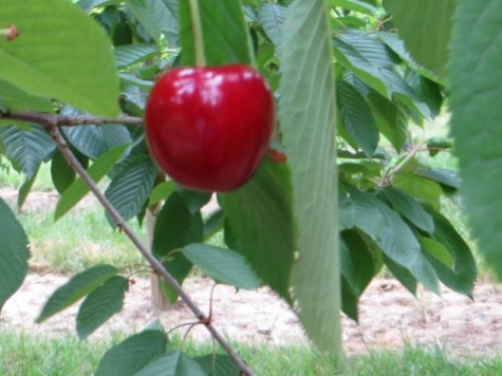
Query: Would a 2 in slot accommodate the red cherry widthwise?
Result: Yes.
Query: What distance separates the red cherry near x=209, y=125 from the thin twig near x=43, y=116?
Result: 9.9 in.
